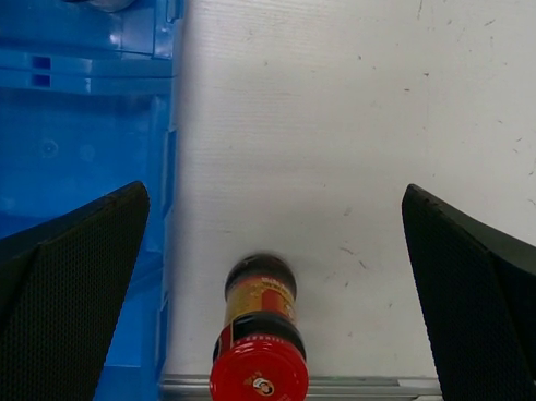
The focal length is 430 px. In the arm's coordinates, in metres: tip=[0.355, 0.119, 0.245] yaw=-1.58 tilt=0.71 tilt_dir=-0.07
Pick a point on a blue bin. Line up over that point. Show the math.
Blue bin: pixel (31, 131)
Spot straight below the gripper: (271, 117)
Error right in the picture ≈ -0.208 m
Error up in the picture ≈ -0.012 m
Picture right, in the arm's axes = (cos(yaw), sin(yaw)) = (cos(-1.58), sin(-1.58)) = (-0.009, -1.000)
Picture up, in the arm's axes = (-sin(yaw), cos(yaw)) = (1.000, -0.009)
Move = error right × picture right + error up × picture up = -0.208 × (-0.009, -1.000) + (-0.012) × (1.000, -0.009) = (-0.010, 0.208) m
Target = tip + move = (0.355, 0.119) + (-0.010, 0.208) = (0.345, 0.327) m
Length of the move = √((-0.010)² + 0.208²) = 0.208 m
Lined up before the move (within 0.02 m)? 0.208 ≥ 0.02, so no
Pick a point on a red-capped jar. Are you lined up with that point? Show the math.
Red-capped jar: pixel (259, 352)
Spot straight below the gripper: (271, 117)
Error right in the picture ≈ -0.008 m
Error up in the picture ≈ -0.138 m
Picture right, in the arm's axes = (cos(yaw), sin(yaw)) = (cos(-1.58), sin(-1.58)) = (-0.009, -1.000)
Picture up, in the arm's axes = (-sin(yaw), cos(yaw)) = (1.000, -0.009)
Move = error right × picture right + error up × picture up = -0.008 × (-0.009, -1.000) + (-0.138) × (1.000, -0.009) = (-0.138, 0.009) m
Target = tip + move = (0.355, 0.119) + (-0.138, 0.009) = (0.217, 0.128) m
Length of the move = √((-0.138)² + 0.009²) = 0.138 m
Lined up (within 0.02 m)? 0.138 ≥ 0.02, so no
